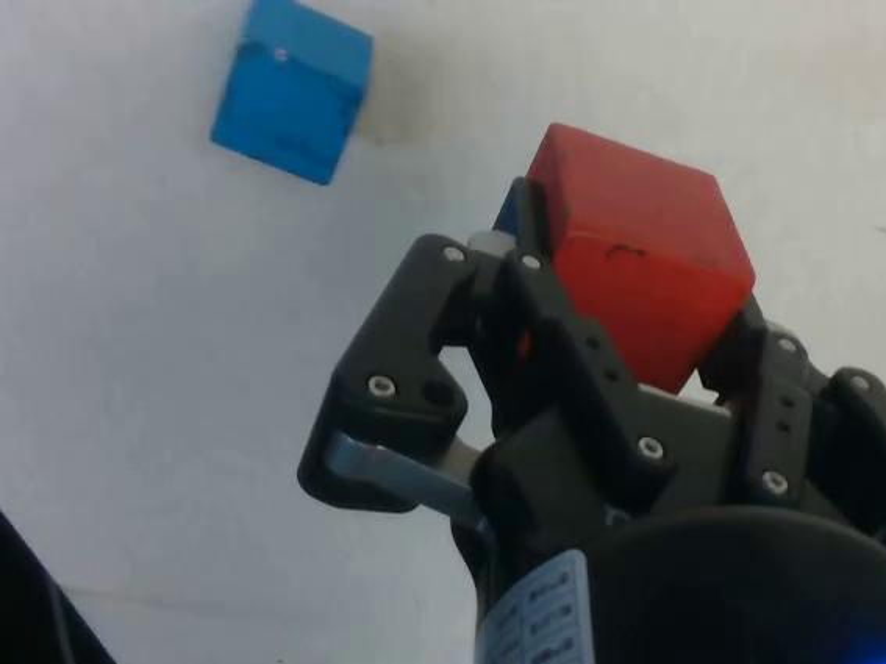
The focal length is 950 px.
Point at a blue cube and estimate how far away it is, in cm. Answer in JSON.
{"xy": [292, 89], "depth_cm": 36.7}
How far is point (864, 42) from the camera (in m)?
0.418
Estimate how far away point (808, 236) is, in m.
0.486
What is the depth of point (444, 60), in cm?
41.3
